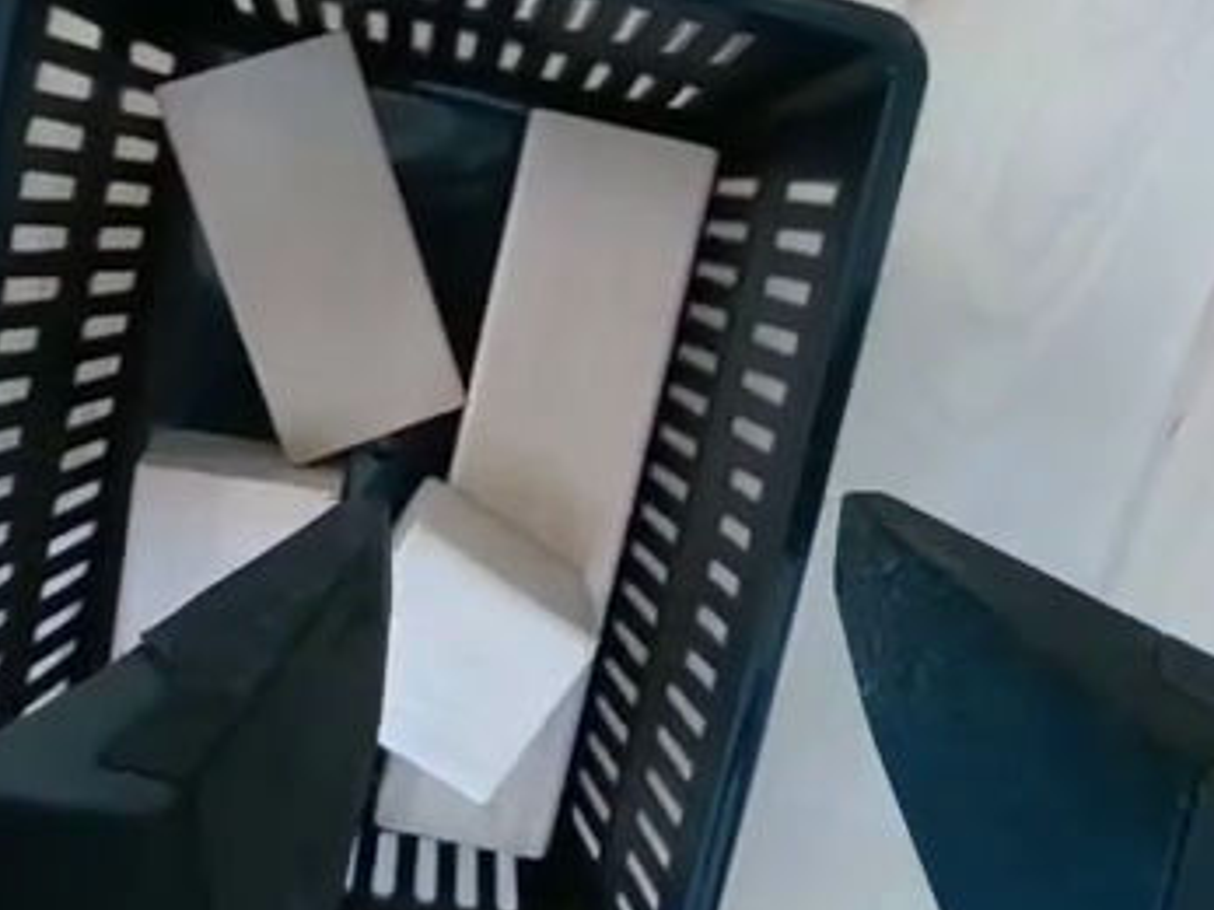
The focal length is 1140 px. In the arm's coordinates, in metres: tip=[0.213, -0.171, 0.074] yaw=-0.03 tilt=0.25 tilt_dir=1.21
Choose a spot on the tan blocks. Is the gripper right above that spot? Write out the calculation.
Tan blocks: pixel (446, 383)
Spot straight below the gripper: (552, 425)
Error right in the image: about -0.017 m
Error up in the image: about 0.007 m
Image right, in the arm's axes = (cos(yaw), sin(yaw)) = (cos(-0.03), sin(-0.03)) = (1.000, -0.030)
Image up, in the arm's axes = (-sin(yaw), cos(yaw)) = (0.030, 1.000)
Move = error right * image right + error up * image up = -0.017 * (1.000, -0.030) + 0.007 * (0.030, 1.000) = (-0.017, 0.008) m
Target = tip + move = (0.213, -0.171) + (-0.017, 0.008) = (0.196, -0.163) m
Length of the move = sqrt((-0.017)^2 + 0.008^2) = 0.019 m
Lined up (within 0.02 m)? 0.019 < 0.02, so yes
